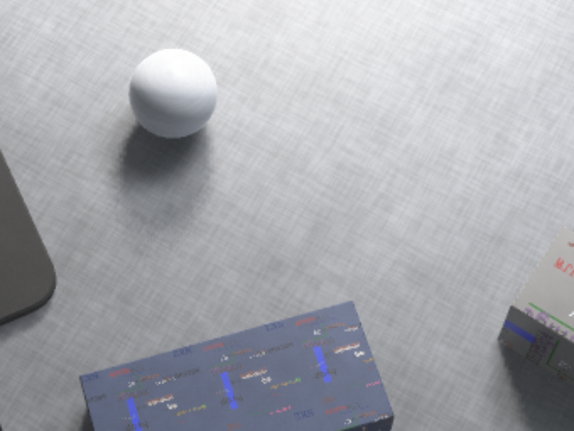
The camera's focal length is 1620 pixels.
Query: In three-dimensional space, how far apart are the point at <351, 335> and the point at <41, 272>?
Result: 23.5 cm
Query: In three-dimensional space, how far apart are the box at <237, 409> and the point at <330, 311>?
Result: 9.4 cm
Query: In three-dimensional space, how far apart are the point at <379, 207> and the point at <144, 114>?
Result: 18.7 cm
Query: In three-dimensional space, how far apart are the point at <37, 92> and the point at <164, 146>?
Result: 11.0 cm
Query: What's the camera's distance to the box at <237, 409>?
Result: 107.7 cm
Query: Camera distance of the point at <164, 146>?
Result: 122.9 cm
